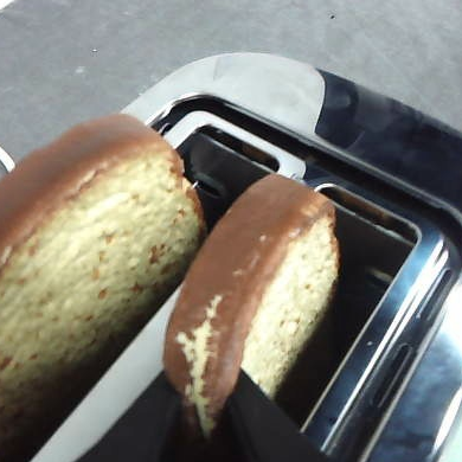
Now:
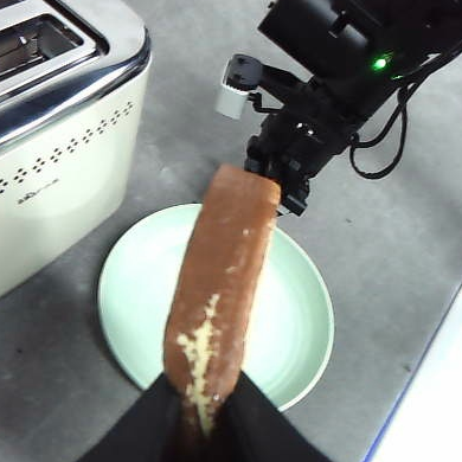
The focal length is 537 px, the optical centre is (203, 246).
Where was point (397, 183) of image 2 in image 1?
out of view
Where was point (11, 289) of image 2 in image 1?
out of view
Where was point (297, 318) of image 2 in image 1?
out of view
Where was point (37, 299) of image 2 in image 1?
out of view
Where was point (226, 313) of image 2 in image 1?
moved
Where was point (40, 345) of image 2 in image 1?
out of view
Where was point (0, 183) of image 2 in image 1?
out of view
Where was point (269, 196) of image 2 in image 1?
moved
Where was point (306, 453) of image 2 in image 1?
on the gripper
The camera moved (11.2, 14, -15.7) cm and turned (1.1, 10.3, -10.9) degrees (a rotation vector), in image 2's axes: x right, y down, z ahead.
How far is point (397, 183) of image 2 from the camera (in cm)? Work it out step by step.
Match in image 1: out of view, so can't triangulate
Depth ≈ 62.8 cm
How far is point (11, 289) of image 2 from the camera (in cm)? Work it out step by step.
Match in image 1: out of view, so can't triangulate
Depth ≈ 42.0 cm
